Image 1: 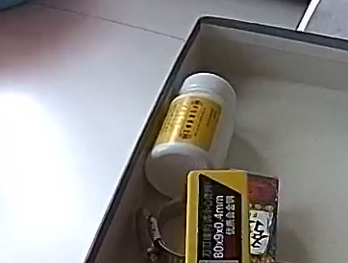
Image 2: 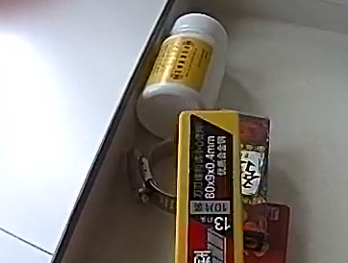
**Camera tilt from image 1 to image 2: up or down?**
Down.

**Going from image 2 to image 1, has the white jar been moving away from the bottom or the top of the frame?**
The top.

